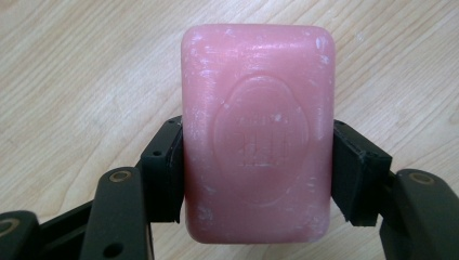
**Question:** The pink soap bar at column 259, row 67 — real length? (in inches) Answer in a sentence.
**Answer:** A ruler laid along the pink soap bar at column 259, row 67 would read about 2.5 in.

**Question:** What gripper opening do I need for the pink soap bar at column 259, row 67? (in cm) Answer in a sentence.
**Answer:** The real width of the pink soap bar at column 259, row 67 is roughly 4.4 cm.

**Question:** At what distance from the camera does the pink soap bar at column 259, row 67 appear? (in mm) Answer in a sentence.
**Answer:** Looking through the camera, the pink soap bar at column 259, row 67 is about 65 mm away.

